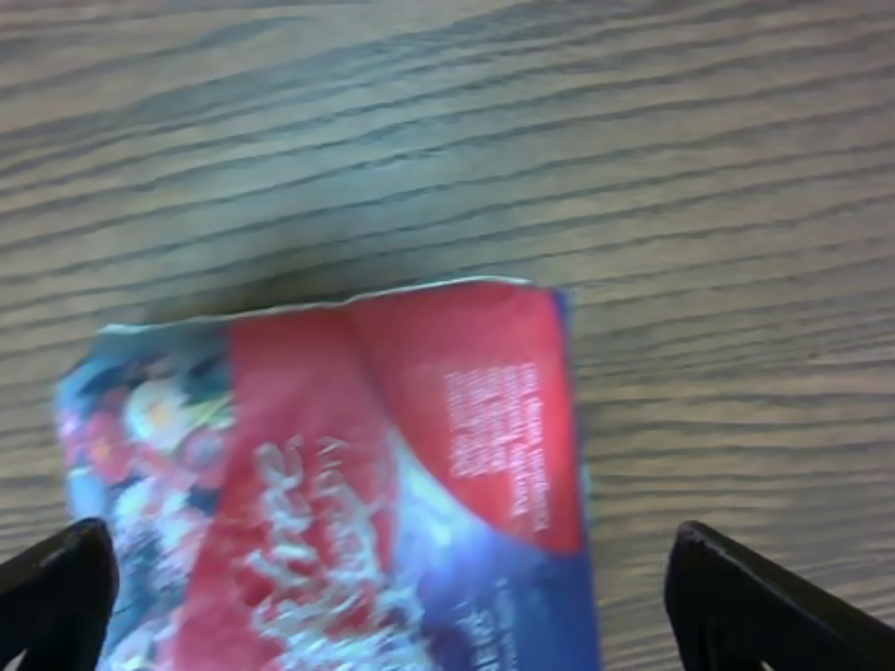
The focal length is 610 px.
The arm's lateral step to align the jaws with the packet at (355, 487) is 0.7 centimetres left.
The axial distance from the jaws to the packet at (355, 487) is 3.2 centimetres.
